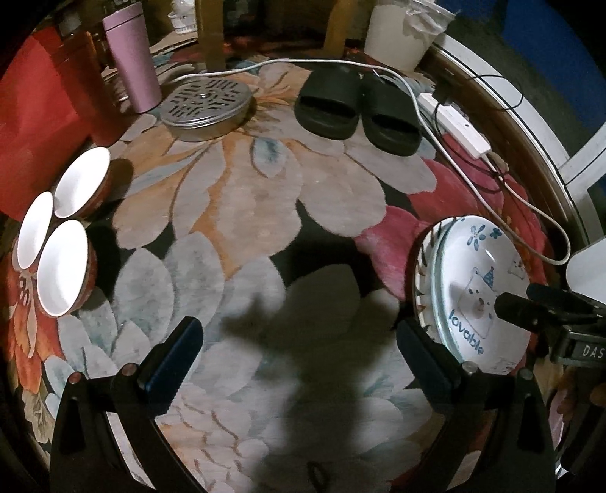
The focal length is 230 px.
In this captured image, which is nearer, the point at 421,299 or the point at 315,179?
the point at 421,299

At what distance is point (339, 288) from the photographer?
8.88 inches

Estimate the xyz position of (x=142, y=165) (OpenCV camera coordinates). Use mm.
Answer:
(-219, -120, 251)

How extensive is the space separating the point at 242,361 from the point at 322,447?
11.8 cm

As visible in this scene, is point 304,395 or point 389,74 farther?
point 389,74

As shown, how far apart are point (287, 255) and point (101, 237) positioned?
0.237 m

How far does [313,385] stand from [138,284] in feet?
0.666

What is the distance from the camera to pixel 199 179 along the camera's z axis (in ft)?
0.822

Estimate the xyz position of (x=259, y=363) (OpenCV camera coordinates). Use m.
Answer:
(-0.038, 0.100, 0.193)

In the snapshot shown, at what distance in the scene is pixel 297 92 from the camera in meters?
0.334

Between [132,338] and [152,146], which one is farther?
[152,146]

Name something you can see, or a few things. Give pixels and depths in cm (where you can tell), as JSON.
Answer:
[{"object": "white cable", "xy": [460, 172]}, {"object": "flowery rug", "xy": [264, 189], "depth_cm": 25.5}, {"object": "pink tumbler", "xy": [132, 57]}, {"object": "white bin", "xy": [401, 34]}]

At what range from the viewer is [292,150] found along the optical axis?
281 mm

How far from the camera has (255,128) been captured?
0.948 ft

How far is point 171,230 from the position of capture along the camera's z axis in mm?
225

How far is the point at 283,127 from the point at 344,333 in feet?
0.902

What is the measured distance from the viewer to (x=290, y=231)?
24.0 cm

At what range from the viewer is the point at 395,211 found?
26.6 centimetres
